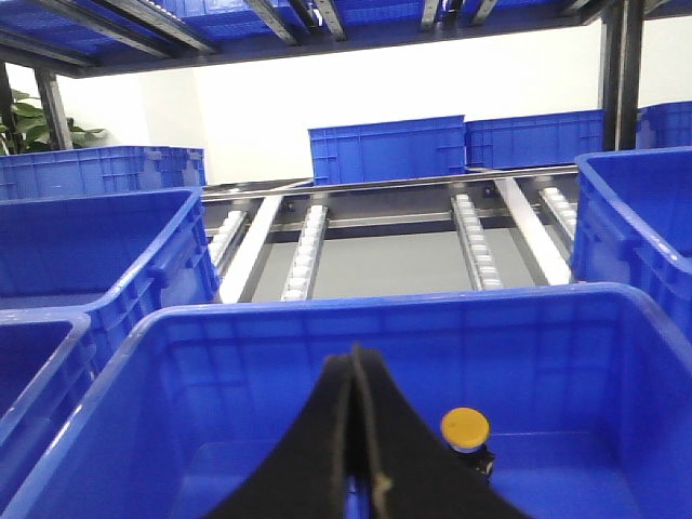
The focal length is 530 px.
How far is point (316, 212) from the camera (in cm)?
111.8
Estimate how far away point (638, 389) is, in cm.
42.8
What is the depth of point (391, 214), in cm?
115.7
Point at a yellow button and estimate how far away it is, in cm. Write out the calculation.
Location: (466, 427)
Edges: (447, 412), (493, 459)
Apparent size = sqrt((493 - 447)^2 + (459 - 412)^2) = 66 px
Actual size ≈ 5.6 cm
Depth = focal length * actual size / apparent size = 530 * 5.6 / 66 = 45.0 cm
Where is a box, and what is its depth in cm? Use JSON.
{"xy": [378, 304], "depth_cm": 46.2}
